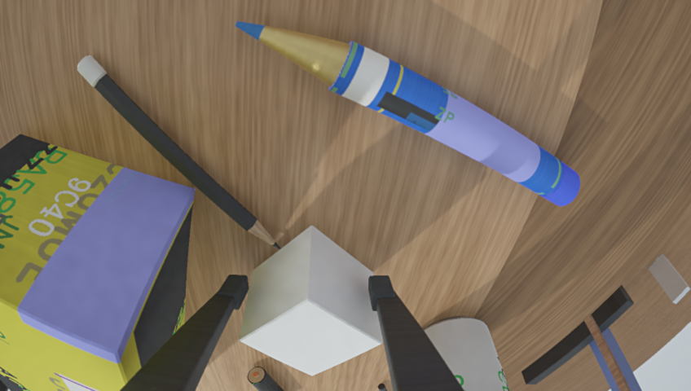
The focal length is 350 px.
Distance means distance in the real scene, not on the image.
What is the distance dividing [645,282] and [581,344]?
0.716m

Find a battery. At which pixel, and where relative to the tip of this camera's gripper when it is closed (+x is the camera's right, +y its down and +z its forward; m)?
[262, 380], offset (-0.040, 0.089, 0.062)

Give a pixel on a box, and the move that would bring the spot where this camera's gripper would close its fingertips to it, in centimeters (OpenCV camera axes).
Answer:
[85,268], offset (-6.5, -1.6, -6.5)

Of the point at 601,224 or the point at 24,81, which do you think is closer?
the point at 24,81

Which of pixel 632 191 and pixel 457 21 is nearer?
pixel 457 21

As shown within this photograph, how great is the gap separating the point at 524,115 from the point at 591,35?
0.046m

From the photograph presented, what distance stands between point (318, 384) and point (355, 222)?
16.2 cm

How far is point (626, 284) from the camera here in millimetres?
1655

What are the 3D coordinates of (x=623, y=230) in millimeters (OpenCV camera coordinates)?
(175, 22, 171)

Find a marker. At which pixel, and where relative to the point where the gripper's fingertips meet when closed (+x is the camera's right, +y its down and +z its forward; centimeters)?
[423,108], offset (4.2, -6.7, -4.6)

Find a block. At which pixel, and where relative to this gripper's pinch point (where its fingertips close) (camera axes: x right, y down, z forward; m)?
(310, 305), offset (0.005, 0.000, -0.033)

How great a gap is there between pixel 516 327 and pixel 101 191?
0.845 feet

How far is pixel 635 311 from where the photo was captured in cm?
187.5

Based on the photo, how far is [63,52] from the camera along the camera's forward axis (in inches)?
4.00

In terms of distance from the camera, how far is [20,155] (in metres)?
0.108

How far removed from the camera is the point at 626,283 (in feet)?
5.395

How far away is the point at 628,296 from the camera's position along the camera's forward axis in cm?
142.1

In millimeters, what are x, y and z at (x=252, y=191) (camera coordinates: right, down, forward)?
(-39, -2, 143)

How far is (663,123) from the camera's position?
0.130m

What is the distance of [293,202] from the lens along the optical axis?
14.7cm

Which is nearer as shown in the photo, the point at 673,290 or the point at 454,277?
the point at 454,277

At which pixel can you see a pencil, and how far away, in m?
(169, 148), 0.123 m
